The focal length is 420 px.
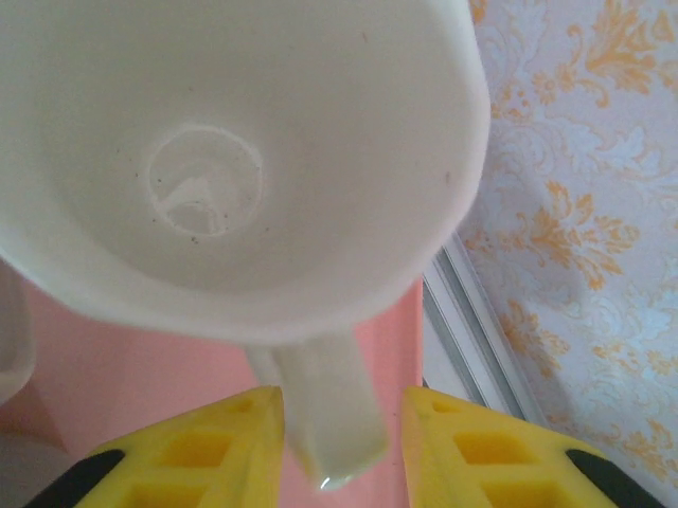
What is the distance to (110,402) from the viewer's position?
0.15 m

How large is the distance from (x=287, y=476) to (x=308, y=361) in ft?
0.40

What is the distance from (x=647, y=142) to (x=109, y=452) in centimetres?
18.9

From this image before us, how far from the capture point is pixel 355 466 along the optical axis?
0.08 m

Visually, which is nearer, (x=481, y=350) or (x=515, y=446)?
(x=515, y=446)

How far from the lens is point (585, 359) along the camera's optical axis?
23.8 centimetres

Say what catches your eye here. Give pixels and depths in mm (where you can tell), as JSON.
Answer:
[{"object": "cream mug", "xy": [213, 159]}, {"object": "pink tray", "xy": [96, 382], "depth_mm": 148}]

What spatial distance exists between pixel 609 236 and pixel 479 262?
8.9 cm

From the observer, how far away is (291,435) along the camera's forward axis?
0.09 m

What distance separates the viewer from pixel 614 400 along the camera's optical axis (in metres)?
0.24

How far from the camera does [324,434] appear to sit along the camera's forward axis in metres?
0.08

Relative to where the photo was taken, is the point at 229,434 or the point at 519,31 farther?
the point at 519,31

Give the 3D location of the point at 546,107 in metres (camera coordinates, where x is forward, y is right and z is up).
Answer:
(0.179, 0.089, 0.063)

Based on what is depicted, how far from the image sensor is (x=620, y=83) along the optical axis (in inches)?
5.93

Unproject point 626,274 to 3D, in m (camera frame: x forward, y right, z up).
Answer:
(0.188, 0.130, -0.011)

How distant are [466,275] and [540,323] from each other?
53mm

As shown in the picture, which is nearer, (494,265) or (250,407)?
(250,407)

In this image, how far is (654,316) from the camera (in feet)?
0.62
